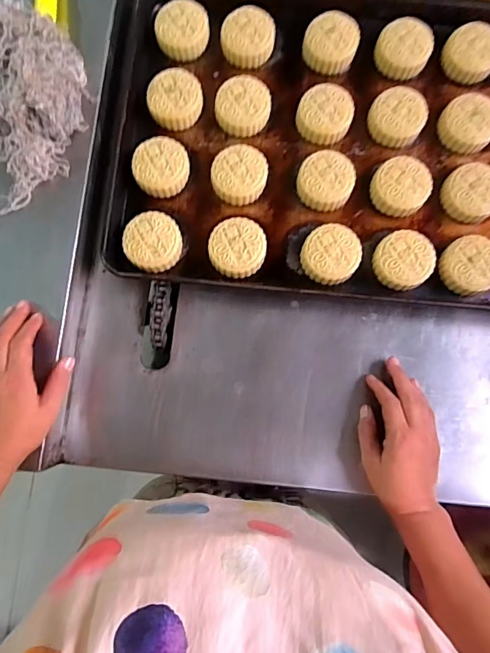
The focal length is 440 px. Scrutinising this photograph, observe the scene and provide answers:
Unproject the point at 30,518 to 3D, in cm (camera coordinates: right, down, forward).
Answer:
(-63.5, 57.0, 129.6)

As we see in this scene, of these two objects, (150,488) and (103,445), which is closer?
(103,445)

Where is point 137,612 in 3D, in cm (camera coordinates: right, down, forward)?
(-5.5, 14.7, 22.4)

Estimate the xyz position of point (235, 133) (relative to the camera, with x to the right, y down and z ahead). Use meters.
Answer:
(-0.011, -0.242, 0.548)

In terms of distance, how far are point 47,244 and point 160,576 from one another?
39.7 centimetres

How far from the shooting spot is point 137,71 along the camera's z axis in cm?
55.6

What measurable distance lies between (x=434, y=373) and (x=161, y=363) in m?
0.332

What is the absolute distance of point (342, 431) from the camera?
518 millimetres

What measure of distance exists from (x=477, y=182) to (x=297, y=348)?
29.0cm

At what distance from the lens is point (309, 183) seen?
52.2 cm

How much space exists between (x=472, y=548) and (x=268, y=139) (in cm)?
78.8

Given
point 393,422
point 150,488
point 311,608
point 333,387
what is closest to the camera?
point 311,608

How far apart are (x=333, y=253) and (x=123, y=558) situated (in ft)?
1.227

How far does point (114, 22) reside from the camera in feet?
1.835

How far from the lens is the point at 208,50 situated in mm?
579

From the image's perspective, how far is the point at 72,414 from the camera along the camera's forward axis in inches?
20.72

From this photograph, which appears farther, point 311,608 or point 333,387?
point 333,387

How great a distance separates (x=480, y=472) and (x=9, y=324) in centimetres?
55.2

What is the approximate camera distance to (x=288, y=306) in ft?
1.784

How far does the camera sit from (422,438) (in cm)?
47.2

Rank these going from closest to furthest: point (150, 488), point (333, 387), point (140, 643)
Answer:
point (140, 643), point (333, 387), point (150, 488)

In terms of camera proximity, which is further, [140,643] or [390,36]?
[390,36]

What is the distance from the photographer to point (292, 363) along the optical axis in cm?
53.3
